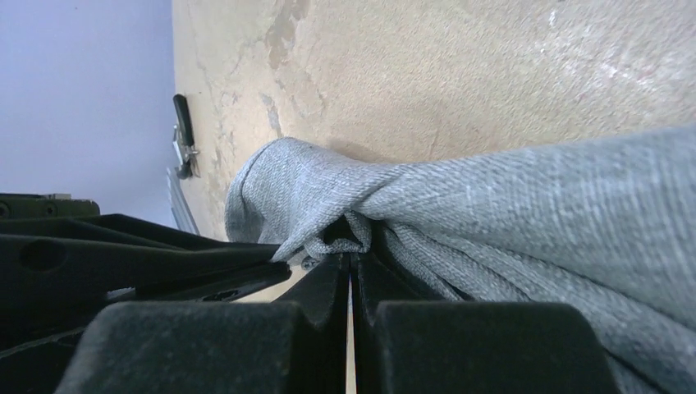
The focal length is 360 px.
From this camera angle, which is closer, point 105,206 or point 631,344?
point 631,344

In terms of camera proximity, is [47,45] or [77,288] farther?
[47,45]

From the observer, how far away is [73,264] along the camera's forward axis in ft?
0.31

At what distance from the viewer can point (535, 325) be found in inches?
1.29

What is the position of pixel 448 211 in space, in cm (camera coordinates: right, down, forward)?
(2.6, 0.2, 9.8)

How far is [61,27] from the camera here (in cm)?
39.4

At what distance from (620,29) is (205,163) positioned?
1.250 ft

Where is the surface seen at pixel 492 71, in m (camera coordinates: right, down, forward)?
(0.039, -0.038, 0.102)

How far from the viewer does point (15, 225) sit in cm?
10.7

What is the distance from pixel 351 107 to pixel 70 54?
17.24 inches

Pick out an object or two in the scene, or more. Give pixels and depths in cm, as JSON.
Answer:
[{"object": "bunched grey napkin", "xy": [534, 205], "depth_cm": 8.6}]

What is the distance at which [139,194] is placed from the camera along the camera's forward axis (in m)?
0.57

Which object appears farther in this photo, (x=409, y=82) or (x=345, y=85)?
(x=345, y=85)

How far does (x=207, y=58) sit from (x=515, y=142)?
308mm

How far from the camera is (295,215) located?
144 millimetres

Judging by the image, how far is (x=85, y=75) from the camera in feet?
1.42

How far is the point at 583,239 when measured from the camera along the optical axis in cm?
8.0

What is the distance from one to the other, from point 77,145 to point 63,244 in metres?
0.49
